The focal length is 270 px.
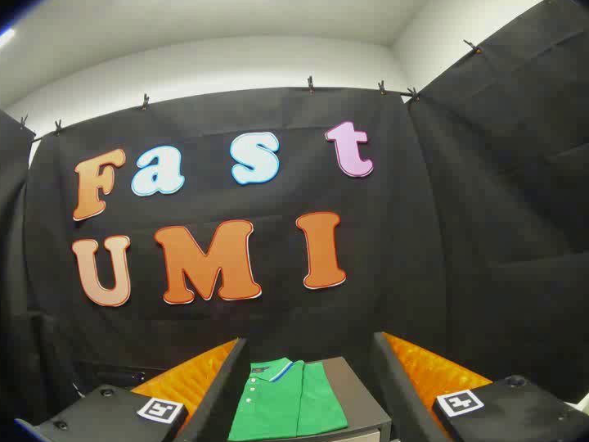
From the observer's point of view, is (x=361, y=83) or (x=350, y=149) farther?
(x=361, y=83)

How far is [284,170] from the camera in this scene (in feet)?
3.948

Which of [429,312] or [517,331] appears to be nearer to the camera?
[517,331]

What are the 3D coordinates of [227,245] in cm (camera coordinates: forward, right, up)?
(105.5, -27.3, -11.3)

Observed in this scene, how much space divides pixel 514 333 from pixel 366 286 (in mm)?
786

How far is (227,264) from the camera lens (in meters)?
1.033

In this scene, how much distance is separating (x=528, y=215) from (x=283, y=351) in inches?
49.39

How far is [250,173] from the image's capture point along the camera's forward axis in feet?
3.865

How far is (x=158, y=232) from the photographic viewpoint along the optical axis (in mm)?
1021

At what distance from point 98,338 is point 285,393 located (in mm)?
1024

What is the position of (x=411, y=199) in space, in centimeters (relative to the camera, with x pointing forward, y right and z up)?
(127.1, 59.0, 13.2)

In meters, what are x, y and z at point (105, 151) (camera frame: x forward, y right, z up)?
(1.112, -1.002, 0.428)

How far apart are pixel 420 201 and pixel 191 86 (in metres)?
1.575

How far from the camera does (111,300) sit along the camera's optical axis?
0.915 metres

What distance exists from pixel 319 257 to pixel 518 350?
1.095m

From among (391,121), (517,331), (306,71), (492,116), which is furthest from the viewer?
(306,71)

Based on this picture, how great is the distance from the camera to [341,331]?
1053 millimetres

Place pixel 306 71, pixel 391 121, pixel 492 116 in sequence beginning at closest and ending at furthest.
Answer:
pixel 492 116
pixel 391 121
pixel 306 71

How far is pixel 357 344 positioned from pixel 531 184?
3.698 ft

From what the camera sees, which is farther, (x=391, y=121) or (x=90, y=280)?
(x=391, y=121)

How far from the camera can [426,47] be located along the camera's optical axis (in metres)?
1.493

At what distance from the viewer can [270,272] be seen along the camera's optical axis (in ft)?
3.481

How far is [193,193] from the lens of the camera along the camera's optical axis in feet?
3.641
